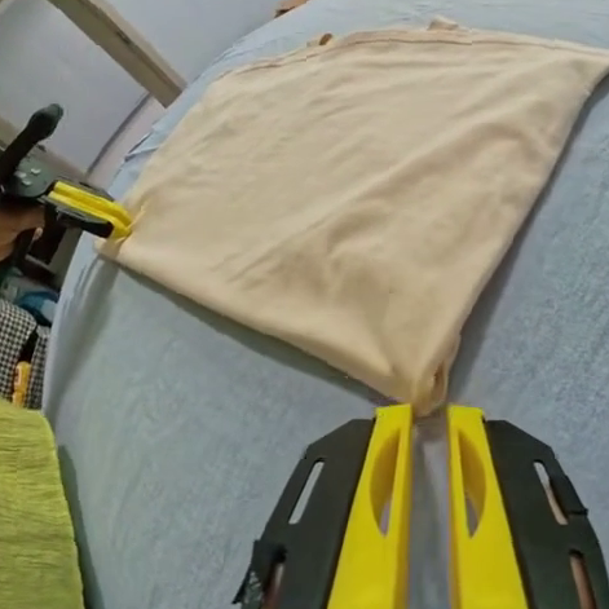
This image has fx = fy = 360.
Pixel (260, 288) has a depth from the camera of two hundred eighty millimetres.
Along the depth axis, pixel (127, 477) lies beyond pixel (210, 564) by ninety millimetres.
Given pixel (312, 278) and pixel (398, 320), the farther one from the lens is pixel (312, 278).
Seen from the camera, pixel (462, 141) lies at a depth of two hundred twenty-nine millimetres.
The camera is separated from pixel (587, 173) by one hundred eighty-nine millimetres.
